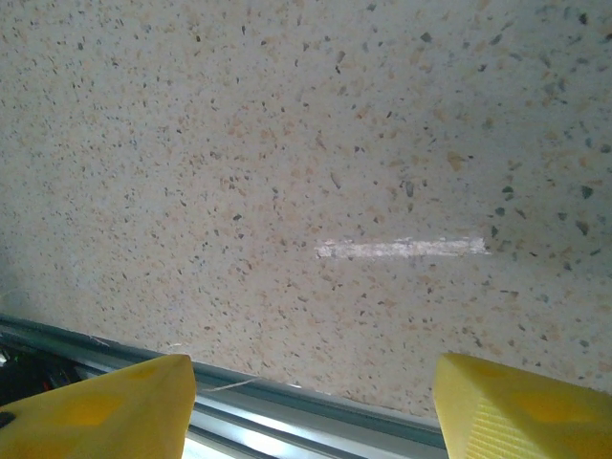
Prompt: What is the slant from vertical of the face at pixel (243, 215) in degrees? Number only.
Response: 90

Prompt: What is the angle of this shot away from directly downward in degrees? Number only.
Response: 41

